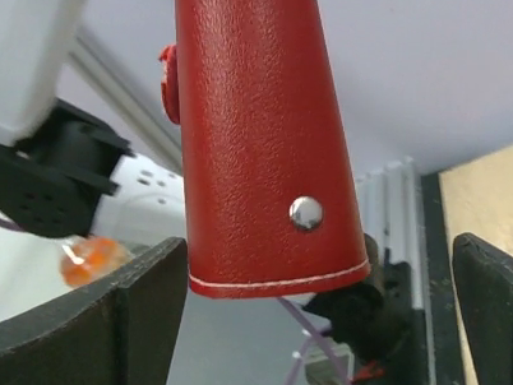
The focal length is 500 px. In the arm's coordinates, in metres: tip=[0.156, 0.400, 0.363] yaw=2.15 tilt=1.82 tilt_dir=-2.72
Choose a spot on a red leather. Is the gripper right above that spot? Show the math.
Red leather: pixel (260, 125)
Going straight down, the gripper lands at: (318, 242)
Offset right in the image ≈ 0.007 m, after correcting for the viewing angle (in raw pixels, the point is left of the landing spot)
Offset up in the image ≈ 0.002 m
Image right, in the arm's axes = (cos(yaw), sin(yaw)) = (cos(2.15), sin(2.15)) = (-0.547, 0.837)
Image up, in the arm's axes = (-sin(yaw), cos(yaw)) = (-0.837, -0.547)
Move = offset right × image right + offset up × image up = 0.007 × (-0.547, 0.837) + 0.002 × (-0.837, -0.547) = (-0.006, 0.005) m
Goal = tip + move = (0.156, 0.400) + (-0.006, 0.005) = (0.150, 0.405) m
Length of the move = √((-0.006)² + 0.005²) = 0.008 m
Lined up (within 0.02 m)? 0.008 < 0.02, so yes
